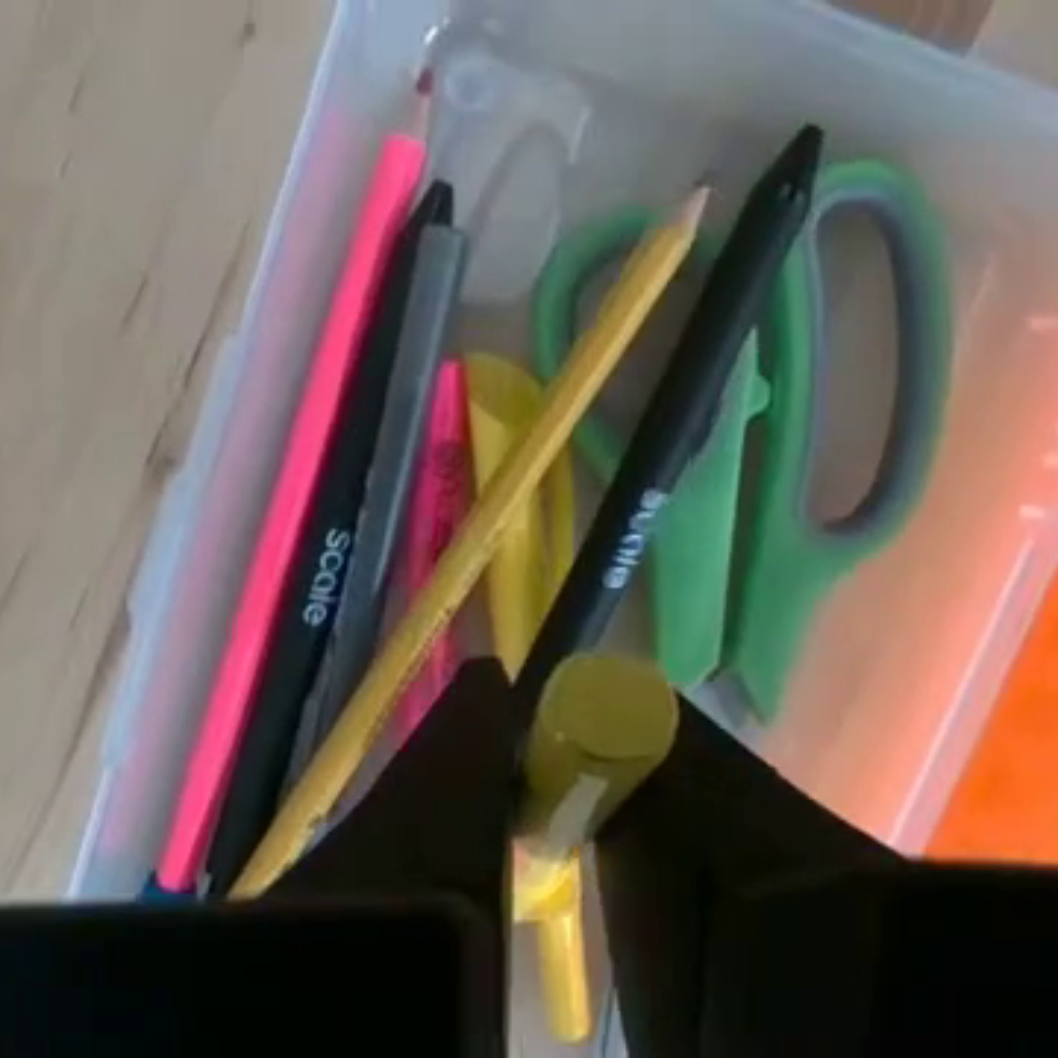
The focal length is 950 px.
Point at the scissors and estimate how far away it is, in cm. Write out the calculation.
Location: (747, 559)
Endpoints: (707, 679), (931, 210)
Apparent span = √((931 - 707)² + (679 - 210)²) = 520 px
Real span ≈ 9.0 cm
Distance from the camera = focal length · real span / apparent span = 950 · 9.0 / 520 = 16.4 cm
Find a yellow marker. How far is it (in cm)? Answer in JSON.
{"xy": [533, 556], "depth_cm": 17.0}
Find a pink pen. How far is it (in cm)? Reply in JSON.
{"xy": [404, 151], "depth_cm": 16.4}
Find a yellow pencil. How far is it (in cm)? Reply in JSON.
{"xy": [645, 277], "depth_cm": 16.1}
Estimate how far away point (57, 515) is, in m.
0.182
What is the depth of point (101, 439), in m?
0.180
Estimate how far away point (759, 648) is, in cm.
17.4
